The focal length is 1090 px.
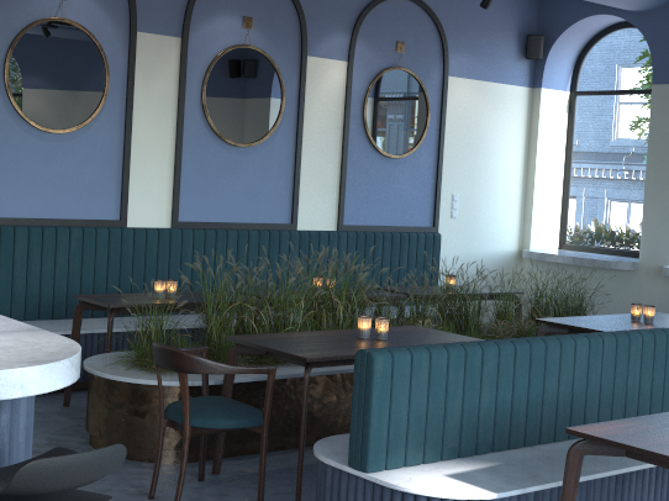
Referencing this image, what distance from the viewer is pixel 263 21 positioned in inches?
362

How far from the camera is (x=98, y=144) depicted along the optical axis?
8274mm

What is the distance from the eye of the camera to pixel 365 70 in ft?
32.8

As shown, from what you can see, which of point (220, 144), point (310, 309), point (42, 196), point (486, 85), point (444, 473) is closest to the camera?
point (444, 473)

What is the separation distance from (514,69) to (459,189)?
143 centimetres

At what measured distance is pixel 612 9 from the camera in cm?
1083

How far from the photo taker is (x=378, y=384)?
14.7 feet

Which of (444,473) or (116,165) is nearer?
(444,473)

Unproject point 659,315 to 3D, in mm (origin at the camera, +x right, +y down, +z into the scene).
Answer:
(2415, 479, 8348)

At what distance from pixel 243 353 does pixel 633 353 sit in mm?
2009

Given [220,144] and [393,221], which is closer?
[220,144]

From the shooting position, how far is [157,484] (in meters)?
5.67

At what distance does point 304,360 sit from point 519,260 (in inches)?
260

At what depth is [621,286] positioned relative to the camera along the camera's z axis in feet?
35.3

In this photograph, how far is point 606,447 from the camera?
421 centimetres

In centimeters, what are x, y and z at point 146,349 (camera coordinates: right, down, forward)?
(-111, 59, 643)

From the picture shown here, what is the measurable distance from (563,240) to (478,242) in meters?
1.17

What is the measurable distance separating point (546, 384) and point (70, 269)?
4201 millimetres

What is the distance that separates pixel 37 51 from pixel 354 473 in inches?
183

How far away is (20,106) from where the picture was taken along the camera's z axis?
25.6 ft

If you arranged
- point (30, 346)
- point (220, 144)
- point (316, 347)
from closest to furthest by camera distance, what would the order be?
point (30, 346)
point (316, 347)
point (220, 144)

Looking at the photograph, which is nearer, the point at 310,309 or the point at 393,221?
the point at 310,309

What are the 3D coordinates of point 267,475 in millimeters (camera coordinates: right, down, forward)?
(-370, 1228, 5993)
